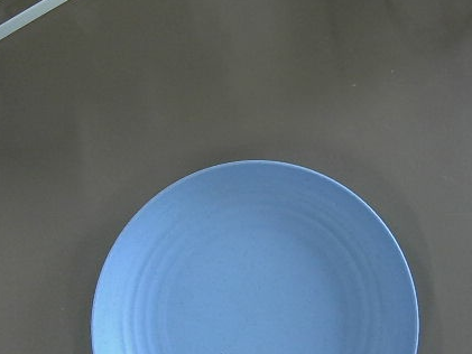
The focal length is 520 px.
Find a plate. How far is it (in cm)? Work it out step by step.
Location: (256, 308)
Edges: (92, 306), (418, 306)
Size in the image = 418 - 92 = 326 px
True size ≈ 22.6 cm
Distance from the camera = focal length · true size / size in the image = 520 · 22.6 / 326 = 36.0 cm
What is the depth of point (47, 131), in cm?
39.4
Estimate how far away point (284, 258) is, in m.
0.39
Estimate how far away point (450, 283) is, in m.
0.39
